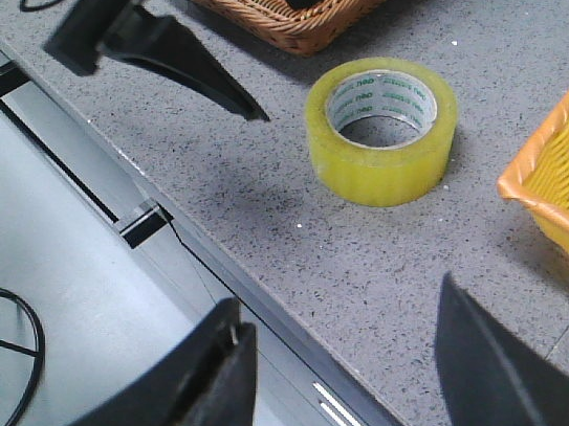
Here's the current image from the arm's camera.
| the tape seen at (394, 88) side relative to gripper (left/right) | right |
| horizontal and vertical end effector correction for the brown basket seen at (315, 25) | 0.7 inches left; 2.0 inches up |
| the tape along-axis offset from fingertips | 12.2 inches |
